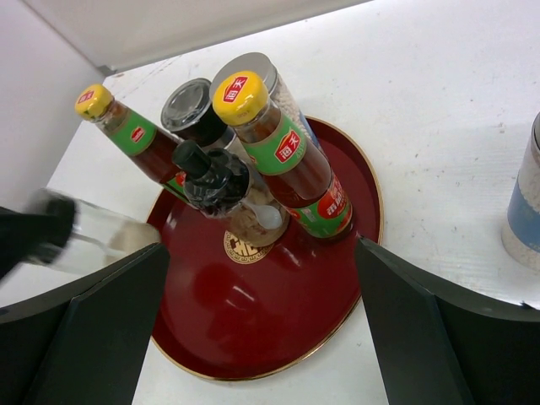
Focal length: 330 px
In the pointing direction, the distance still to close between the jaws and the round red tray at (x=246, y=311) is 5 cm.
The gold character emblem at (x=240, y=252) is located 23 cm from the end effector's fingertips.
Ignoring sideways offset, the silver-lidded jar at (x=256, y=62) is ahead of the fingertips along the approach axis by 18 cm.
The lateral shift required before the jaws line up with the round red tray at (x=246, y=311) is 2 cm to the left.
